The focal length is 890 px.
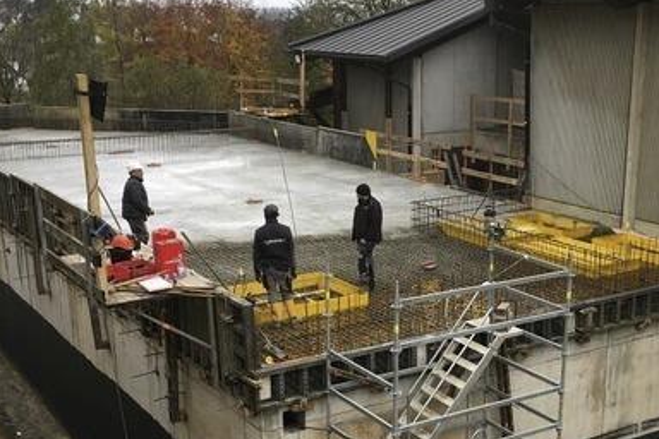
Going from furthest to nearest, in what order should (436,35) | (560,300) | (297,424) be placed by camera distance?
(436,35)
(560,300)
(297,424)

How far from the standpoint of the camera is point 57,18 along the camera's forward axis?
154ft

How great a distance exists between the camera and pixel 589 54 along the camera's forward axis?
2026cm

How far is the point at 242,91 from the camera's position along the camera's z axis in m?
41.1

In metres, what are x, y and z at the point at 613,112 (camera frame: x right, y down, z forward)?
(6.38, -2.42, 19.74)

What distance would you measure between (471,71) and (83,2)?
91.5ft

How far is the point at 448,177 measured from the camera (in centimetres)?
2802

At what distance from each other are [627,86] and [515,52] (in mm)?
10375

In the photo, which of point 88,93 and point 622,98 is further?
point 622,98

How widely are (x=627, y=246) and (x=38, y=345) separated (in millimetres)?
14574

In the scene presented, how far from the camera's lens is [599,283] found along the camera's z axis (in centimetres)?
1597

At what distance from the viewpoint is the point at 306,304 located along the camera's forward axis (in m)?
14.4

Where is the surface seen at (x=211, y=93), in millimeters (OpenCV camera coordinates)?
(-6029, -6500, 46936)

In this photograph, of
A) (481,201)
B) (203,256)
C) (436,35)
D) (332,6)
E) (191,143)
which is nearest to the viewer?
(203,256)

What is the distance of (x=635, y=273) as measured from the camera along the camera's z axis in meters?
16.4

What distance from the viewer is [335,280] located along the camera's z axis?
15970mm

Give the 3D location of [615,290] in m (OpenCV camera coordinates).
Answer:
(5.06, 1.26, 15.50)

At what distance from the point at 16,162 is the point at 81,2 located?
2086 centimetres

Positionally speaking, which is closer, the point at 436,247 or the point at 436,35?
the point at 436,247

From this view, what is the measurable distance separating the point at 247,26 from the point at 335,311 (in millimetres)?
50562

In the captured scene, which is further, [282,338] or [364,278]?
[364,278]

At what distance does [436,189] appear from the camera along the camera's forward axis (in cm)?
2540

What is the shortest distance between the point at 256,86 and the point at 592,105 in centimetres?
3743
